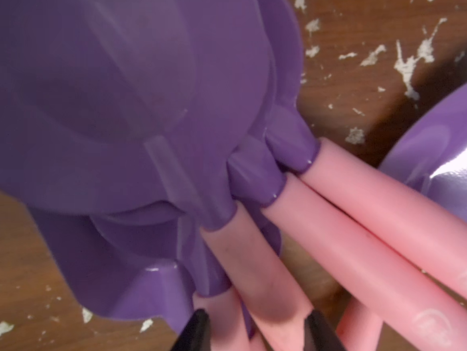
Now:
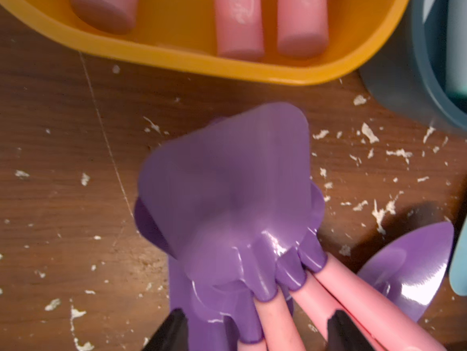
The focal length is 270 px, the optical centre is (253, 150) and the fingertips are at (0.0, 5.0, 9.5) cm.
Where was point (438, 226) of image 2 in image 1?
out of view
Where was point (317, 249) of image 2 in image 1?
[302, 134]
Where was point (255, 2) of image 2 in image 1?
out of view
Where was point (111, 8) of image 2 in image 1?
out of view
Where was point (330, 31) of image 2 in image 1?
out of view
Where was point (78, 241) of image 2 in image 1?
out of view
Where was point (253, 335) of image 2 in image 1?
[212, 282]
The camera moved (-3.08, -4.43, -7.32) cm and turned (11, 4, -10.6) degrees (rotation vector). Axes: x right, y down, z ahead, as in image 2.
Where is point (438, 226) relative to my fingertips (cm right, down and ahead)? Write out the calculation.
Match in image 1: out of view, so can't triangulate
Depth by eye ≈ 19.9 cm
Right of the camera ≈ 13.6 cm
Down from the camera ≈ 5.2 cm
Offset = (right, down, depth) - fingertips = (13.6, 5.2, 19.9) - (0.0, 5.0, 9.5) = (13.6, 0.2, 10.4) cm
Would closing now pinch that exact spot? no
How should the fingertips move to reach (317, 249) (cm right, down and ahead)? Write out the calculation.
Match in image 1: (302, 134)
Lens distortion: small, but non-square pixels can throw off triangulation
Depth by eye ≈ 15.5 cm
Right of the camera ≈ 3.7 cm
Down from the camera ≈ 5.3 cm
Offset = (right, down, depth) - fingertips = (3.7, 5.3, 15.5) - (0.0, 5.0, 9.5) = (3.7, 0.3, 6.0) cm
Would closing now pinch that exact spot? no
